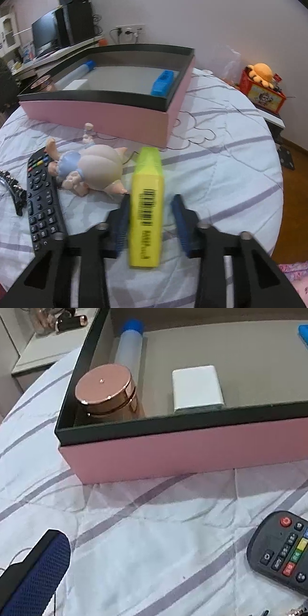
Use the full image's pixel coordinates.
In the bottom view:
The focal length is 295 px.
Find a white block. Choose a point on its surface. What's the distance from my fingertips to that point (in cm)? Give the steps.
Where the fingertips would meet: pixel (187, 524), depth ~ 13.1 cm
White block: pixel (197, 387), depth ~ 23.6 cm
Ahead = object depth - fingertip depth = 23.6 - 13.1 = 10.5 cm
Right of the fingertips ~ 0.8 cm
Down from the fingertips ~ -8.3 cm
Straight-line distance = sqrt(ahead**2 + right**2 + down**2) = sqrt(10.5**2 + 0.8**2 + (-8.3)**2) = 13.4 cm
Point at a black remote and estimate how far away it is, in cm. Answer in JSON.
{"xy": [295, 559], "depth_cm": 15.9}
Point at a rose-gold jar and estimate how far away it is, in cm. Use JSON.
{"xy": [107, 389], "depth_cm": 20.1}
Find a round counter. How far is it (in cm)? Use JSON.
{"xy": [109, 516], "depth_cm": 19.9}
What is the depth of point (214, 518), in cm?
19.2
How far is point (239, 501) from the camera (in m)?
0.198
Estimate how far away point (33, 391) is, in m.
0.303
